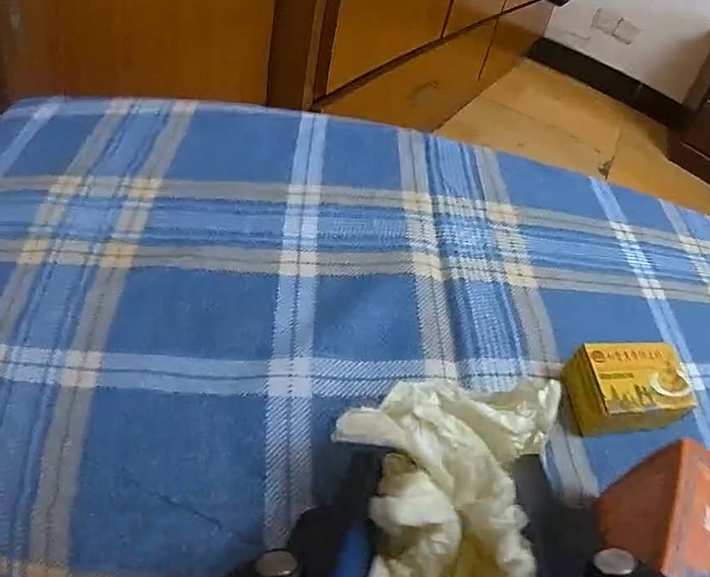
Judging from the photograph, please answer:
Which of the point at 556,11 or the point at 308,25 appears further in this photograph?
the point at 556,11

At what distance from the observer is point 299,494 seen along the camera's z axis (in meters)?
0.12

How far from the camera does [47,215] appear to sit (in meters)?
0.18

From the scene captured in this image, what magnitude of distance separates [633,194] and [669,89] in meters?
1.94

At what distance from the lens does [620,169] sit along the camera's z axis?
1.41 meters

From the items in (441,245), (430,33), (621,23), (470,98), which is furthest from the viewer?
(621,23)

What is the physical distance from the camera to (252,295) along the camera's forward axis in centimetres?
16.6

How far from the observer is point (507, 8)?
46.95 inches

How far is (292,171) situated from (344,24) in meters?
0.50

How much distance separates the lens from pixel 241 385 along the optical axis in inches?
5.63

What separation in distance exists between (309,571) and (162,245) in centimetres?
13.2

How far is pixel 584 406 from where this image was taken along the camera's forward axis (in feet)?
0.47

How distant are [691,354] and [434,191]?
5.14 inches

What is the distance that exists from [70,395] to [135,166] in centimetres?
10.9

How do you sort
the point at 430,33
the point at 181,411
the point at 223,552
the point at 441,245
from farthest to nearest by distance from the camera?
the point at 430,33 → the point at 441,245 → the point at 181,411 → the point at 223,552

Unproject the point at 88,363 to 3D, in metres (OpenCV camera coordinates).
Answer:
(-0.083, 0.021, 0.140)

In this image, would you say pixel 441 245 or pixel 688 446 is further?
pixel 441 245

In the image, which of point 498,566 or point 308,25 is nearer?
point 498,566

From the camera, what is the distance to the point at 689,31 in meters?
1.47

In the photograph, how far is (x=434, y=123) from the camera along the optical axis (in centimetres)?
125.2

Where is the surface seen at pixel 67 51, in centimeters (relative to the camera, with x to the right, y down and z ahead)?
(-29.9, -23.9, 41.2)

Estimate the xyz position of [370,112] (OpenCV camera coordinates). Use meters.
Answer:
(0.019, -0.304, 0.847)

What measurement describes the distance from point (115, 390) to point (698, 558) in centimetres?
15.5
